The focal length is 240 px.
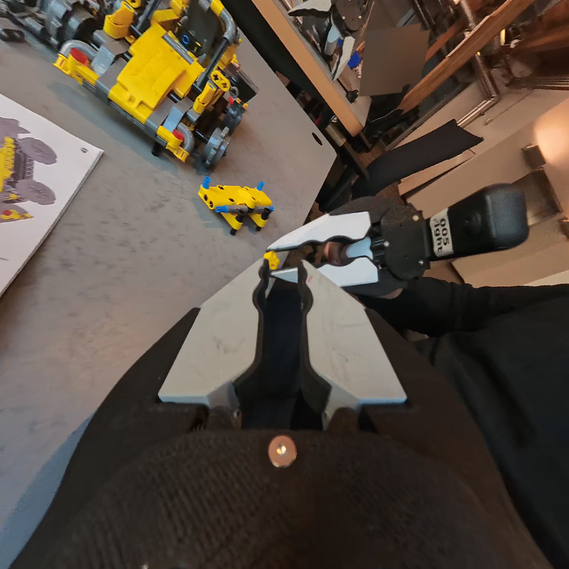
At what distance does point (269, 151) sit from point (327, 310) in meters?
0.33

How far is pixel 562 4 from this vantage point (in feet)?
12.41

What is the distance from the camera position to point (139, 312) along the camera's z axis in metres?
0.14

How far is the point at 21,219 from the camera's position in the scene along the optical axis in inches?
4.54

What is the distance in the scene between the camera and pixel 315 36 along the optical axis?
2.002ft

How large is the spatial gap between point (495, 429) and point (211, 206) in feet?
0.98

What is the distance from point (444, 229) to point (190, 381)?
0.23 m

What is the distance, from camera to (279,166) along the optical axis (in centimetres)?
35.1

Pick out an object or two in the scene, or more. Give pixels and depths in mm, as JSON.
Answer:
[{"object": "yellow vehicle model", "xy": [160, 77], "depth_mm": 170}, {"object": "small yellow assembly", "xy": [236, 203], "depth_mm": 207}, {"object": "instruction booklet", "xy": [37, 191], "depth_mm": 126}]

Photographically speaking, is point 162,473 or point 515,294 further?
point 515,294

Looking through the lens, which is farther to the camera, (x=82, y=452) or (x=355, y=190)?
(x=355, y=190)

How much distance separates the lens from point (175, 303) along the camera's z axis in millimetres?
152

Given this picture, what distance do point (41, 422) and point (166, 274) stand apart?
0.292 ft

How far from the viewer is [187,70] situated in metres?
0.19

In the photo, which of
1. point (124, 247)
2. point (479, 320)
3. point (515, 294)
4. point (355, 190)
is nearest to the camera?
point (124, 247)

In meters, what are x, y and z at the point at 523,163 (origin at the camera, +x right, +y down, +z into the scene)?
(4.523, -2.294, 4.523)

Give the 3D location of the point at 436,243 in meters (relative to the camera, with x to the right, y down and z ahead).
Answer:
(0.144, -0.039, 0.227)

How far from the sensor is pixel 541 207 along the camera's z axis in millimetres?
4800
